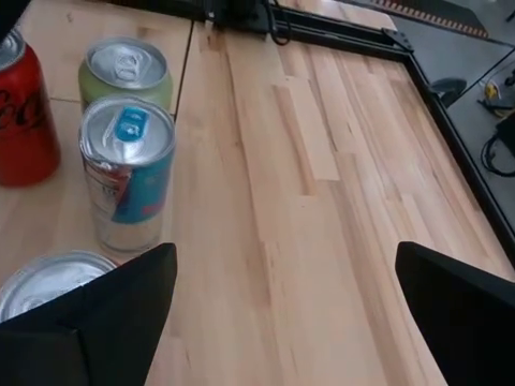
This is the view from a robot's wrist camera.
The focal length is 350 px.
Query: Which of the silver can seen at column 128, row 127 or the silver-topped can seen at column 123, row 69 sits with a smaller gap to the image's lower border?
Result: the silver can
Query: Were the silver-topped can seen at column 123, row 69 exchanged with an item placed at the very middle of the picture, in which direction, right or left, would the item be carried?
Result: left
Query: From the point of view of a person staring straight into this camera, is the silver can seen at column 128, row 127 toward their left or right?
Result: right
